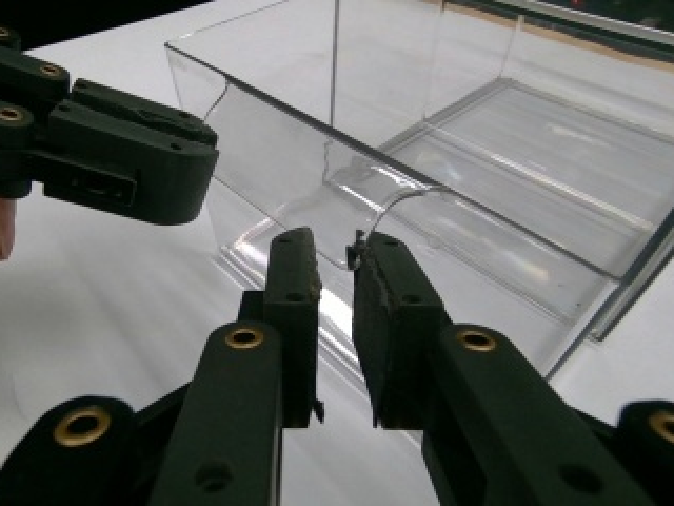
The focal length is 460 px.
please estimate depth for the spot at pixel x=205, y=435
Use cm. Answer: 4.9
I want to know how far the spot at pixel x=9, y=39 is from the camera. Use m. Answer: 0.119
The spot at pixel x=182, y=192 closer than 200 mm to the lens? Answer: yes
